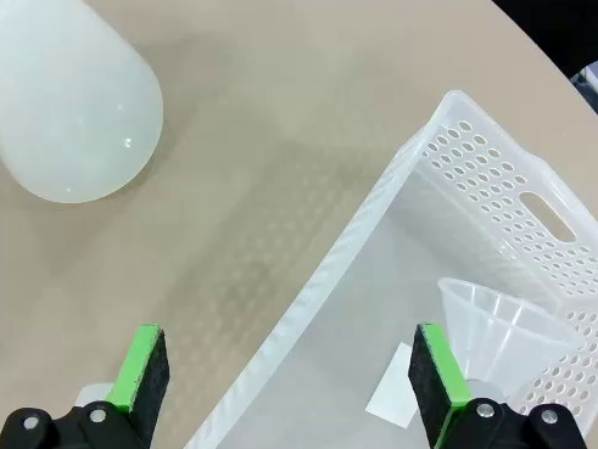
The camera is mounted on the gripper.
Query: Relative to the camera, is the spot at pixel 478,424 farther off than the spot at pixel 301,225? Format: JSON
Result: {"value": false}
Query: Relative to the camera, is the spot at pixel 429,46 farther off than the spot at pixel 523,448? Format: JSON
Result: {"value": true}
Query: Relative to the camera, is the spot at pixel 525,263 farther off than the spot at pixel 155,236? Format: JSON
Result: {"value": true}
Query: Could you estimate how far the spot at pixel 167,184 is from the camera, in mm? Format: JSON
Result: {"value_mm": 257}
